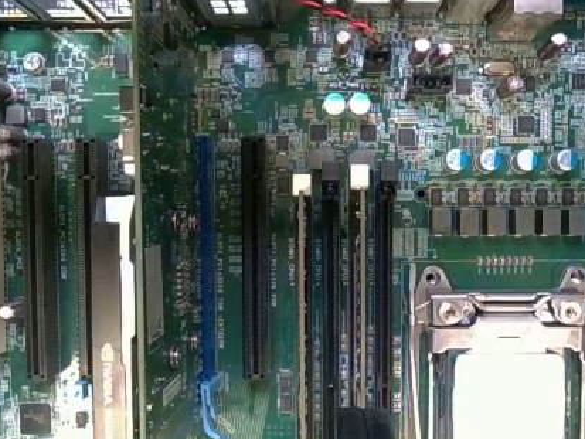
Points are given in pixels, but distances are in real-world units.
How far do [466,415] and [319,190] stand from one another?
102 mm

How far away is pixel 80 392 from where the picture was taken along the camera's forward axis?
21.6 cm

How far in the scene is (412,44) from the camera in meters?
0.209

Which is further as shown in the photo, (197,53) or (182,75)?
(197,53)

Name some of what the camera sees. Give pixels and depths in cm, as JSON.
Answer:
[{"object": "white latch", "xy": [360, 173], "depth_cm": 19.7}, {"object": "open processor socket", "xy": [512, 391], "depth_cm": 20.3}]

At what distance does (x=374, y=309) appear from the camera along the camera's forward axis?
209 millimetres

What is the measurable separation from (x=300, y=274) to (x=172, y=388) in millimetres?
55

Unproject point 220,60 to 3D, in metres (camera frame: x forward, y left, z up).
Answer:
(0.217, 0.027, 0.060)

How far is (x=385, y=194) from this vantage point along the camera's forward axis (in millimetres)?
206

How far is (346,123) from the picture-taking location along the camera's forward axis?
214 millimetres

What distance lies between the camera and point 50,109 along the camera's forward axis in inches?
8.62

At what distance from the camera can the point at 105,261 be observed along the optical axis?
0.147 m

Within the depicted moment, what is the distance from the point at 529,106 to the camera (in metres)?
0.212

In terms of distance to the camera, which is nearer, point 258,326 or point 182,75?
point 182,75

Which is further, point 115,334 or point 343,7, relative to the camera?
point 343,7

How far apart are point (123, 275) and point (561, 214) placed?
157mm

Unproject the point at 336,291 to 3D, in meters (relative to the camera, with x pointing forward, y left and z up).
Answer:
(0.209, -0.017, -0.027)

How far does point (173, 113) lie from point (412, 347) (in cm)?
12.0
